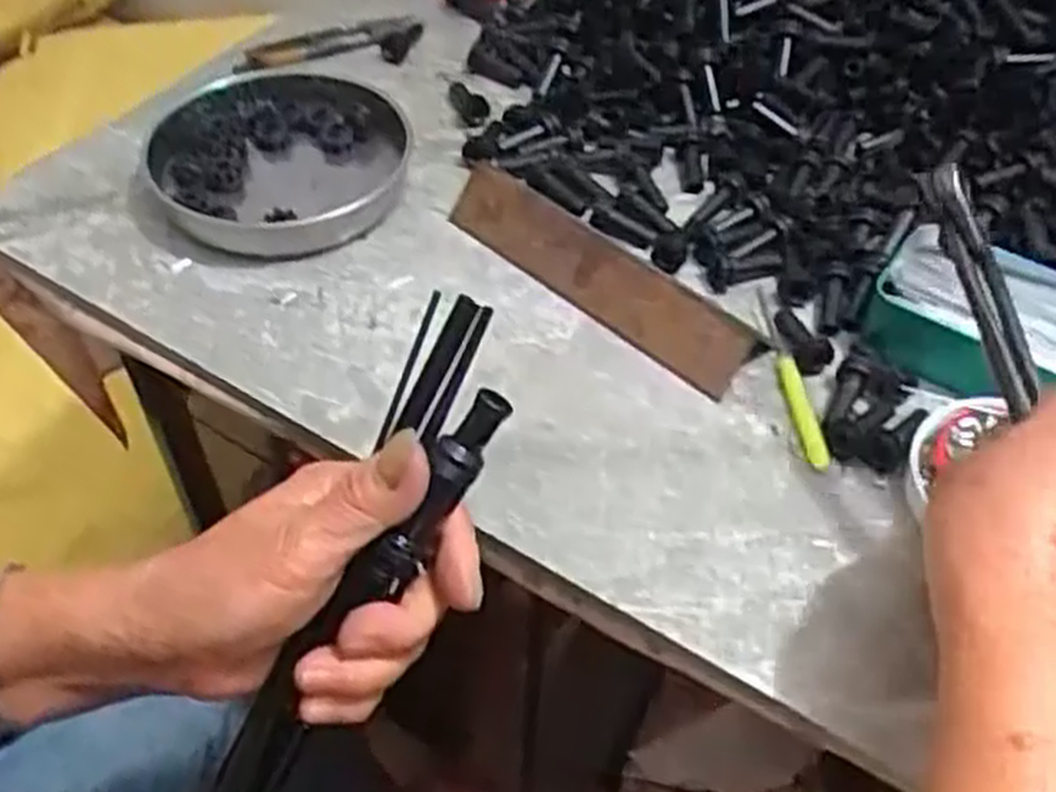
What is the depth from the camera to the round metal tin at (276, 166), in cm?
56.9
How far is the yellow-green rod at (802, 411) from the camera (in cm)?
45.9
